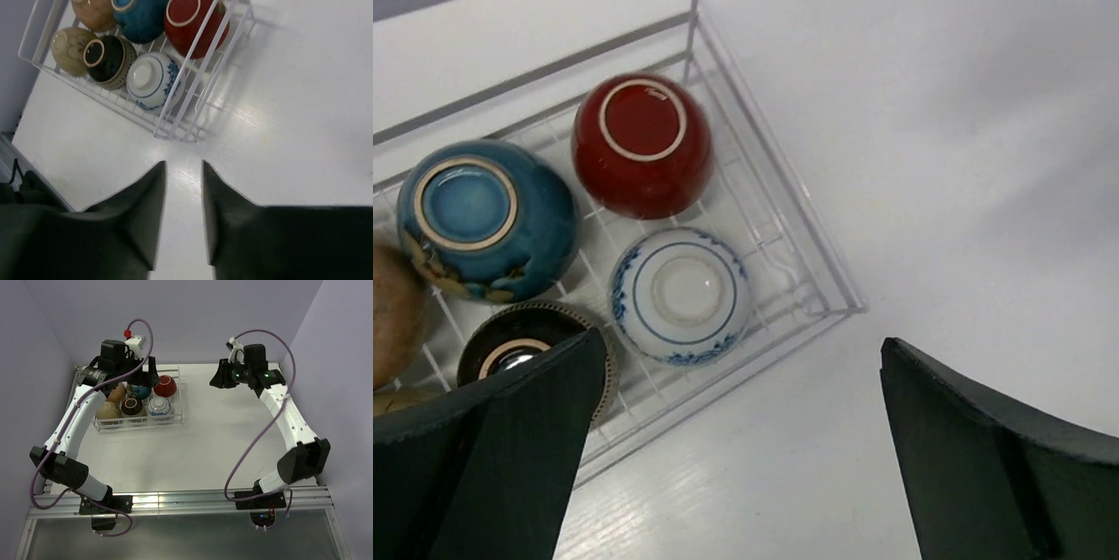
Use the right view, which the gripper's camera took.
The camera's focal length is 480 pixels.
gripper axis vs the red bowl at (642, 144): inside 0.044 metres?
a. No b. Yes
a.
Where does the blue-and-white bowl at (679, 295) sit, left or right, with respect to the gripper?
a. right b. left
b.
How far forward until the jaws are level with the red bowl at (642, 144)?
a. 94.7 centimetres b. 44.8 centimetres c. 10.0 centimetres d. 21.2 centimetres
d.
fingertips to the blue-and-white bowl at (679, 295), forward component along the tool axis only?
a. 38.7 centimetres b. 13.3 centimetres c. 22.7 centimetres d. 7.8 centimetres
b.
